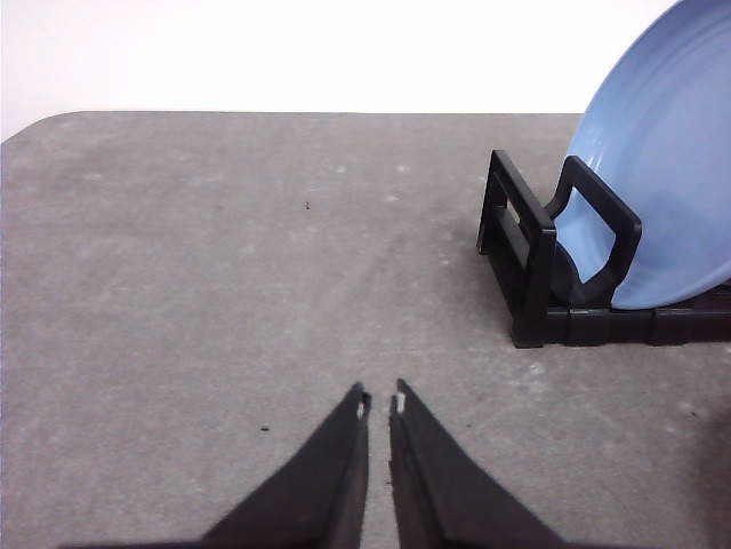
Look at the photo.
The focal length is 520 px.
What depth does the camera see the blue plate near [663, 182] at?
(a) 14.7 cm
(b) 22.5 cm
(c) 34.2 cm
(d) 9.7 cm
c

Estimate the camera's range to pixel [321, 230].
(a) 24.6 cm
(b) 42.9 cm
b

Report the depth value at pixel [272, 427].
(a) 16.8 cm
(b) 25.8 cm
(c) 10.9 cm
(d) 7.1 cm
b

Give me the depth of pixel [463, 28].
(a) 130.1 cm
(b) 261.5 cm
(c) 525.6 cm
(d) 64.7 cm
d

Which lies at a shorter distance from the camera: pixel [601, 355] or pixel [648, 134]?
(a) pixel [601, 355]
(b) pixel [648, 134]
a

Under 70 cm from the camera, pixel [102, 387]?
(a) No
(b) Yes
b

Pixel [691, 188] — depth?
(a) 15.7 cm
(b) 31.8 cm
b

